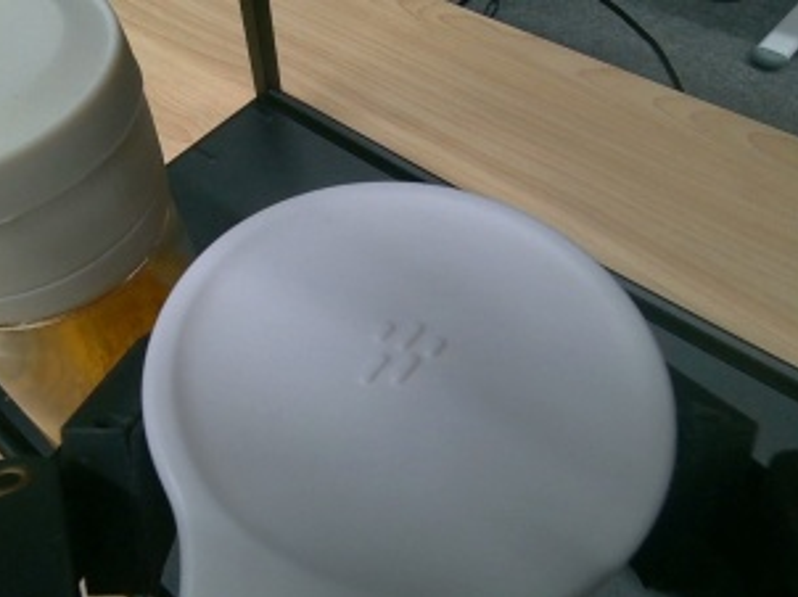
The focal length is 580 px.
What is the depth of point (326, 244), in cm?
6.8
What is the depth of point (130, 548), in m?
0.08
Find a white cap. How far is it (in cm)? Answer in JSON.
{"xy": [408, 408], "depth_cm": 5.7}
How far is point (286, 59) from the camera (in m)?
0.33
